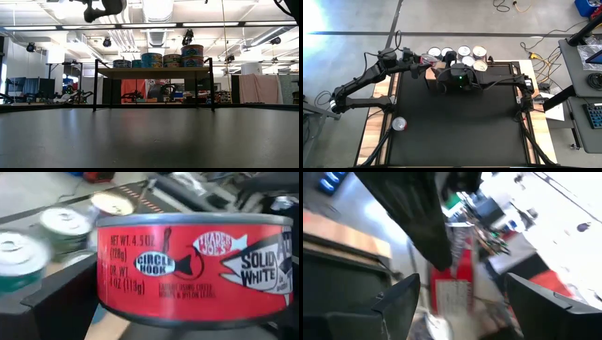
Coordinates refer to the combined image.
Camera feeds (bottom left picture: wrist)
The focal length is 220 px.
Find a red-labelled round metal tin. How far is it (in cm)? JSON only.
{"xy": [194, 268], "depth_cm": 6.8}
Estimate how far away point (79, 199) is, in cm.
245.2
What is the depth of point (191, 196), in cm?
111.1
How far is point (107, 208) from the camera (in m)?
0.415
